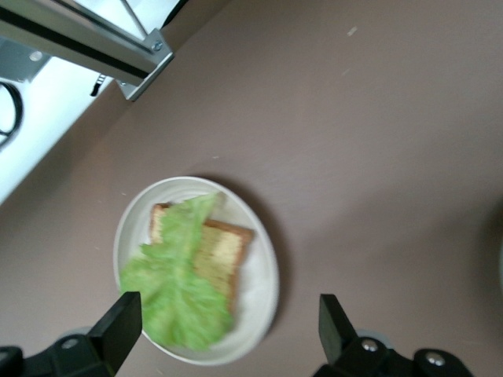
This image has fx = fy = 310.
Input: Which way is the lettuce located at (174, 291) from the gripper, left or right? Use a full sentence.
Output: With respect to the fingers, the lettuce located at (174, 291) is located on the left.
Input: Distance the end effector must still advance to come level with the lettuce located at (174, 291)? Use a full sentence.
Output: The forward distance from the fingertips along the approach axis to the lettuce located at (174, 291) is 5.3 in.
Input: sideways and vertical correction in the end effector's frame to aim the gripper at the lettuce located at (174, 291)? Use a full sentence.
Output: To center the lettuce located at (174, 291) on the tool axis, the gripper moves 2.7 in left and 2.3 in down.
